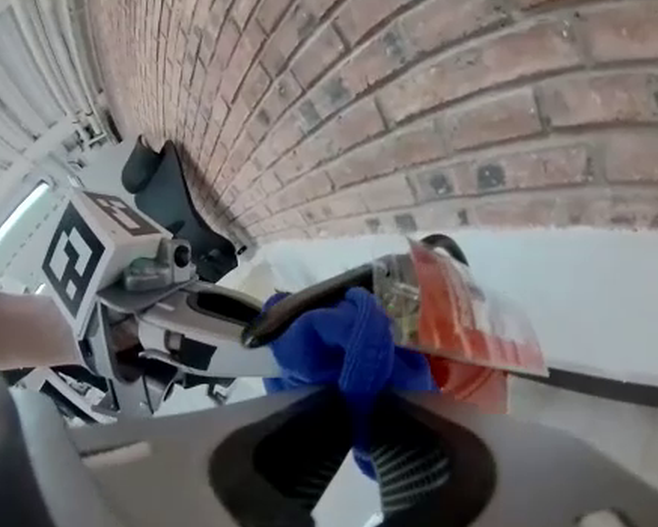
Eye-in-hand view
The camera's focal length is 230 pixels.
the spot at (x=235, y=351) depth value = 12.8 centimeters
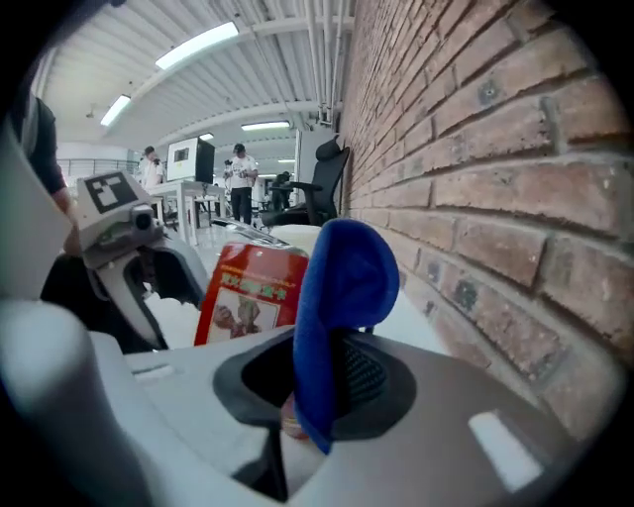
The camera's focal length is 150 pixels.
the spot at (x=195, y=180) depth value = 115.8 centimeters
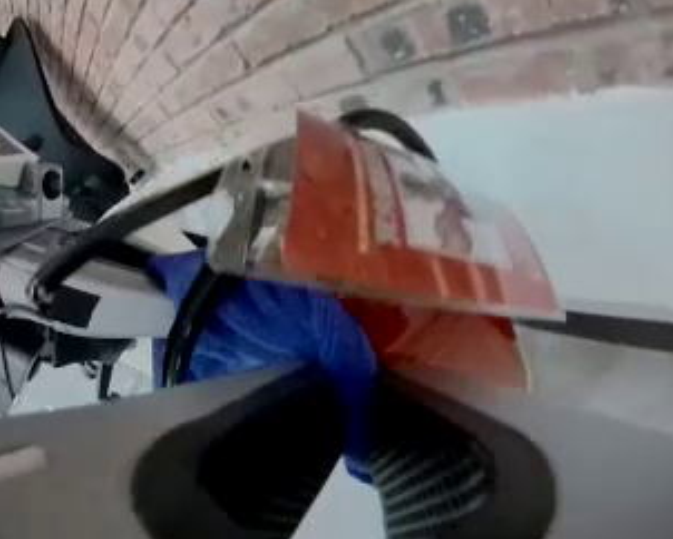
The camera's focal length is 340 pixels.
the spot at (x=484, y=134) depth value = 28.8 centimeters
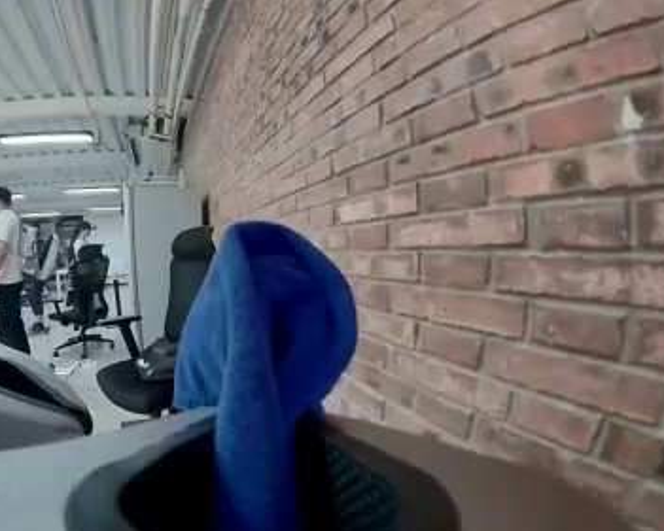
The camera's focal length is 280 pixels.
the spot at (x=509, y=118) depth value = 33.8 centimeters
